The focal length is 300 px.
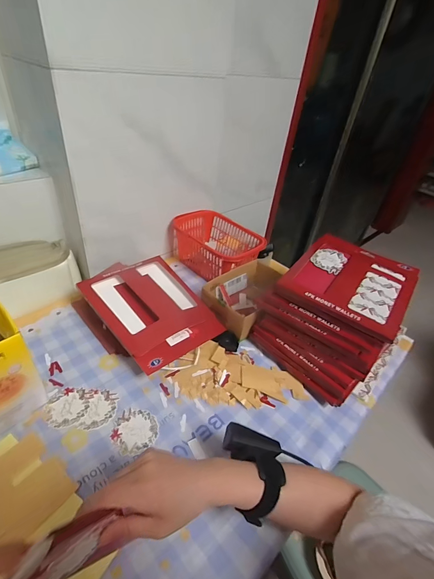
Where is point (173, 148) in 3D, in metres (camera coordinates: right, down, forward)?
(-0.095, -0.309, 0.667)

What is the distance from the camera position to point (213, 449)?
44.4 cm

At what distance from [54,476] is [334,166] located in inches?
64.22

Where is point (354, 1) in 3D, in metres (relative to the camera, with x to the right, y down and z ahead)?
(0.591, -1.238, 1.307)

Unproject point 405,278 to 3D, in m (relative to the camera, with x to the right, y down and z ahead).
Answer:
(0.330, -0.020, 0.531)

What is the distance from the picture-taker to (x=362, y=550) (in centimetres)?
29.6

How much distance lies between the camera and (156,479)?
0.922 feet

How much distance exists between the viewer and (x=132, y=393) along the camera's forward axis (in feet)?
1.641

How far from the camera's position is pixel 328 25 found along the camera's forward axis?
3.378ft

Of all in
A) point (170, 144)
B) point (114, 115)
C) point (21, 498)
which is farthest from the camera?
point (170, 144)

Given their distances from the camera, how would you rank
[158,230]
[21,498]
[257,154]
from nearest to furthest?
[21,498] → [158,230] → [257,154]

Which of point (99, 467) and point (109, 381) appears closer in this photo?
point (99, 467)

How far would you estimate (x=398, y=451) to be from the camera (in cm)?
129.2

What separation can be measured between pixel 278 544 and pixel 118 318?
39.2 centimetres

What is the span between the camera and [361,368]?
1.555 feet

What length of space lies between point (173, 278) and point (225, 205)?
1.950 ft

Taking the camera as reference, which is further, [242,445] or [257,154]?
[257,154]

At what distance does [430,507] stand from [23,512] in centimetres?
150.8

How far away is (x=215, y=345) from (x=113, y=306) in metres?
0.204

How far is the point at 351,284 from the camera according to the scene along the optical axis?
51.5cm

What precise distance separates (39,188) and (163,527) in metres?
0.604

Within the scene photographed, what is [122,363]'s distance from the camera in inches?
21.37

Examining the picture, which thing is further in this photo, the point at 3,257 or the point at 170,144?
the point at 170,144
